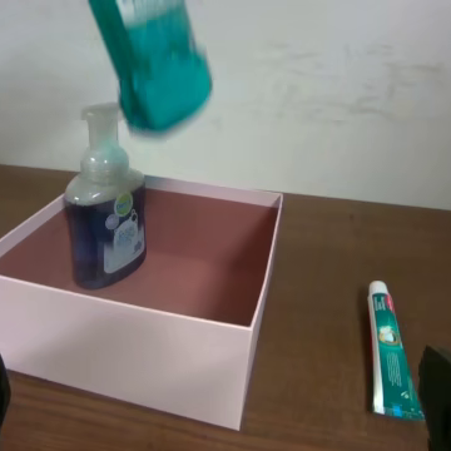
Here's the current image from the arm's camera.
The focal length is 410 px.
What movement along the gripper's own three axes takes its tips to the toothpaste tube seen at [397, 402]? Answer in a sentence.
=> It's 13.6 centimetres to the right, 16.1 centimetres down and 13.5 centimetres forward.
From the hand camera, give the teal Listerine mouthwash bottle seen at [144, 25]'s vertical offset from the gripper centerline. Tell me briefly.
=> 7.9 centimetres up.
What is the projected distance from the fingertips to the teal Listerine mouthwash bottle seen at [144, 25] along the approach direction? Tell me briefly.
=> 19.6 centimetres ahead.
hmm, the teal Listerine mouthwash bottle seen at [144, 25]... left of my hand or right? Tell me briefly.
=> From what I can see, left.
